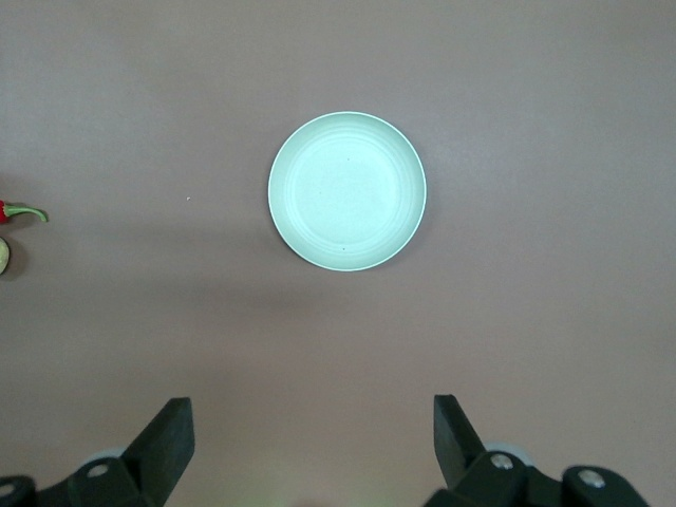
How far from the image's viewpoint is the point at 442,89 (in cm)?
58.0

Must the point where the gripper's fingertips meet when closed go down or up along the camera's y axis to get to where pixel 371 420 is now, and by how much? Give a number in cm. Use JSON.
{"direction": "down", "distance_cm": 20.8}

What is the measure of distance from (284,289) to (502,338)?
34.6cm

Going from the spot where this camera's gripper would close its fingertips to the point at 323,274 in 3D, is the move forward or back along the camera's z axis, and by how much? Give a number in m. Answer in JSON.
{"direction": "forward", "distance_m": 0.461}

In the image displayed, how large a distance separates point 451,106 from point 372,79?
4.70 inches

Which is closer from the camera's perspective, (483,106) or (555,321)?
(483,106)

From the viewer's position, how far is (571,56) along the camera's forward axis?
1.864 feet

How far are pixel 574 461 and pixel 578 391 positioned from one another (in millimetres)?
121

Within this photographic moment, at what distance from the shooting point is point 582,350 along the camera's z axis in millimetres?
632

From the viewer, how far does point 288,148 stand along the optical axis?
0.580 m

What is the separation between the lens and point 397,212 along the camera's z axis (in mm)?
599

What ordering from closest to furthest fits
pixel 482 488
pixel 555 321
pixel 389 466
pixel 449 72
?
pixel 482 488, pixel 449 72, pixel 555 321, pixel 389 466

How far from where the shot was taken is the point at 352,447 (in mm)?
665

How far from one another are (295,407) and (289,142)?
412 millimetres

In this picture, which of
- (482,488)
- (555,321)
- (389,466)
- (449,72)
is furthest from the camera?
(389,466)

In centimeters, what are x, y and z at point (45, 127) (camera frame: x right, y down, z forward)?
(-43.8, -19.0, 60.2)

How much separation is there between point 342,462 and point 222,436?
0.202 m

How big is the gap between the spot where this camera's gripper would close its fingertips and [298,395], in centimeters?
52.0

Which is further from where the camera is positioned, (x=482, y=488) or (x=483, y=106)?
(x=483, y=106)

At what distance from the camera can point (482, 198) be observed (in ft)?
1.974

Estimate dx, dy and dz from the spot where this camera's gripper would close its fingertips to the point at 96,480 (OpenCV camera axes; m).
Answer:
(-0.049, -0.005, -0.064)

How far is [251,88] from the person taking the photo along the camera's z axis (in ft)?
1.923

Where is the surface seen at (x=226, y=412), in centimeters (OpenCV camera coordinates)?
(-18.5, 25.5, 66.0)

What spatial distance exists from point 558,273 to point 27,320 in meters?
0.833

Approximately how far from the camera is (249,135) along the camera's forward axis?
596 millimetres

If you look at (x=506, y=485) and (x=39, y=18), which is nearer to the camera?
(x=506, y=485)

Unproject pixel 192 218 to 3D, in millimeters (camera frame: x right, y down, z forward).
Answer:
(-223, -56, 616)
